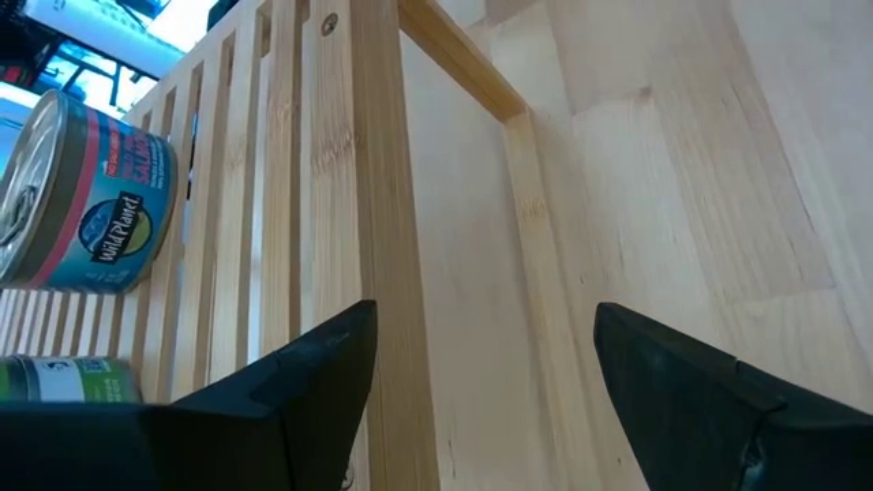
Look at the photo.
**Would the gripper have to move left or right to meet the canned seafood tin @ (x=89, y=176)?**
left

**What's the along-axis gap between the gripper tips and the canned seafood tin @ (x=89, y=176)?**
about 2.8 in

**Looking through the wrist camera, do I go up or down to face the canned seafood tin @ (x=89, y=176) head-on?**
up

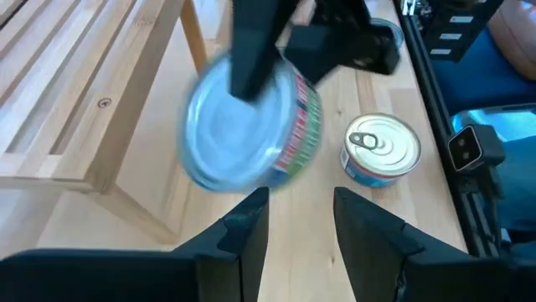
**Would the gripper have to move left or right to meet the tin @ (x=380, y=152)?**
right

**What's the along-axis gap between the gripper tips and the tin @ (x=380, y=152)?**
about 7.5 in

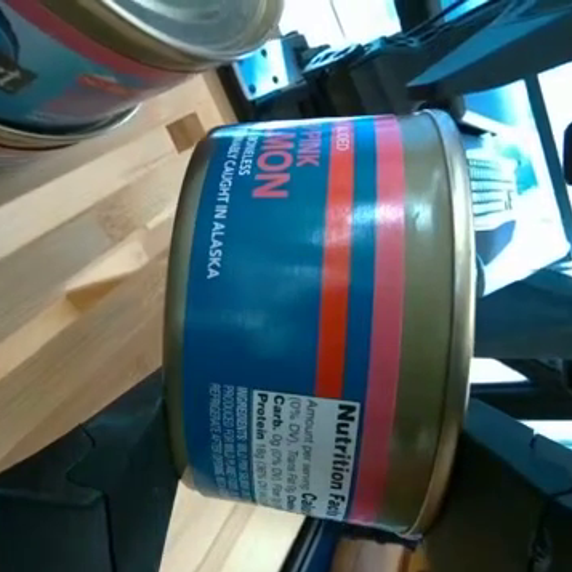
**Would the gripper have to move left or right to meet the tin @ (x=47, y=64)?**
left

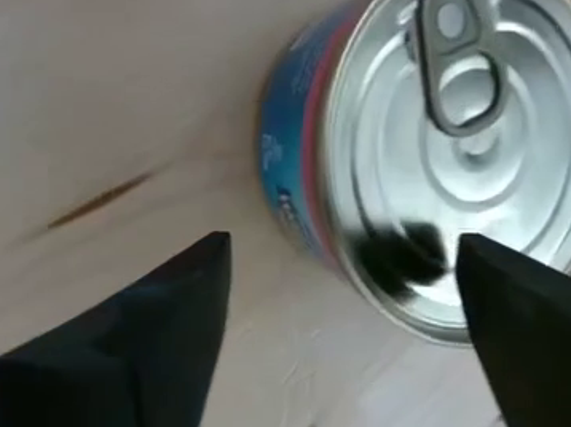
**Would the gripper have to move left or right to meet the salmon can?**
right

